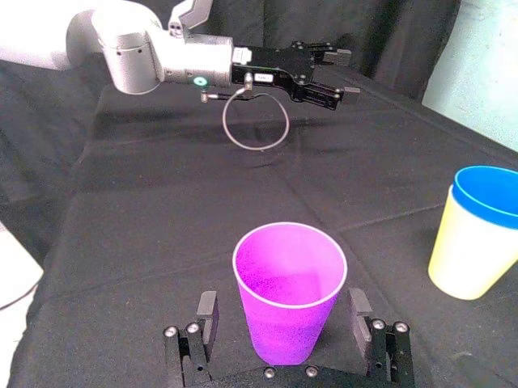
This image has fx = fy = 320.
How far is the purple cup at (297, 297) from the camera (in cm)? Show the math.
True span ≈ 8.5 cm
Edges: (279, 222), (311, 350)
Apparent span = √((311 - 279)² + (350 - 222)²) = 132 px
Depth = focal length · true span / apparent span = 320 · 8.5 / 132 = 20.6 cm
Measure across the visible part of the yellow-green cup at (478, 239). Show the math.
True span ≈ 10.6 cm
Edges: (463, 298), (498, 167)
Apparent span = √((498 - 463)² + (298 - 167)²) = 136 px
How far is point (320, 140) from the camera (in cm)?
48.5
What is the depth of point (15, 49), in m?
0.340
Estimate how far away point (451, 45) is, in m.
0.843
